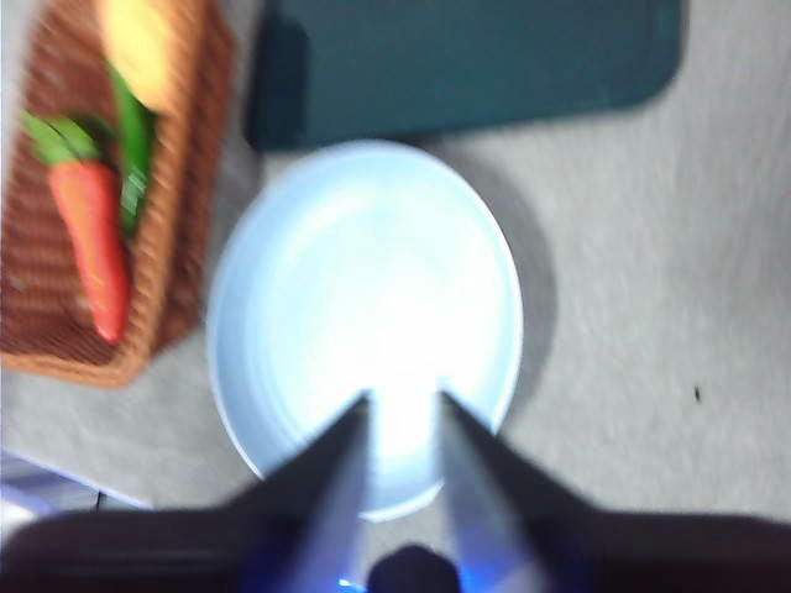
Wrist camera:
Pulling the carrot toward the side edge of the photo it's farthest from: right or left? right
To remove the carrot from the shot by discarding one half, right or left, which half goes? left
